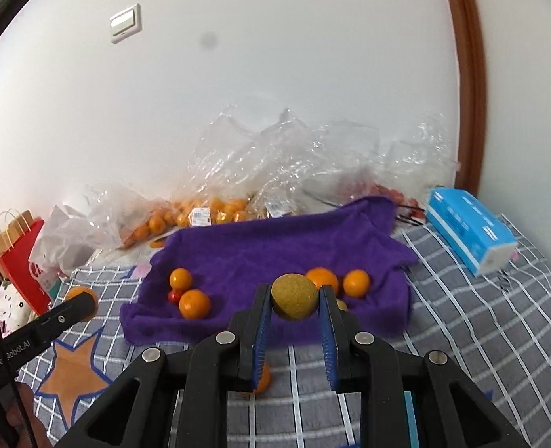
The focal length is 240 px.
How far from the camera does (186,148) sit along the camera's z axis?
0.509 meters

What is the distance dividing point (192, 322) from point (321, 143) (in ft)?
0.902

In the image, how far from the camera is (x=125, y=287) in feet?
1.175

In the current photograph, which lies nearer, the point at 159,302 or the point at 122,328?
the point at 122,328

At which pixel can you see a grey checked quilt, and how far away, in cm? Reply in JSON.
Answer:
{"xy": [488, 316], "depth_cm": 18.9}

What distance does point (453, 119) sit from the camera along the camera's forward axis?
0.449 metres

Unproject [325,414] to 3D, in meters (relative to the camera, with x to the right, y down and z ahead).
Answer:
(0.041, 0.171, 0.167)

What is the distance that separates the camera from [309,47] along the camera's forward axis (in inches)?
15.76

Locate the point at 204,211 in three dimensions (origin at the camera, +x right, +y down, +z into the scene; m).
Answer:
(-0.143, -0.025, 0.475)

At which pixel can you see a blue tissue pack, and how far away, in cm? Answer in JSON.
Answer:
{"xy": [470, 233], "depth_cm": 25.3}

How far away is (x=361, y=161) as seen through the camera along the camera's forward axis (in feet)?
1.163

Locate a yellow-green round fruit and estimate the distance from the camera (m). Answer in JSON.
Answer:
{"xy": [294, 295], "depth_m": 0.106}

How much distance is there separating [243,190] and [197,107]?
21.3 cm

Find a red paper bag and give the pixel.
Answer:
(21, 253)

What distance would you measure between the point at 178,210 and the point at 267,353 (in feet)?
1.248

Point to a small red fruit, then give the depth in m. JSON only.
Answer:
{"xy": [174, 295], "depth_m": 0.302}

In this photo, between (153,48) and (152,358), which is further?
(153,48)

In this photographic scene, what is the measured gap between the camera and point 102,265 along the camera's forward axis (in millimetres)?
423

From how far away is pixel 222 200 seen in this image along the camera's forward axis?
19.03 inches

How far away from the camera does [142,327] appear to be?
0.251m

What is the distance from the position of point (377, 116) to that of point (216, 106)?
1.150 feet
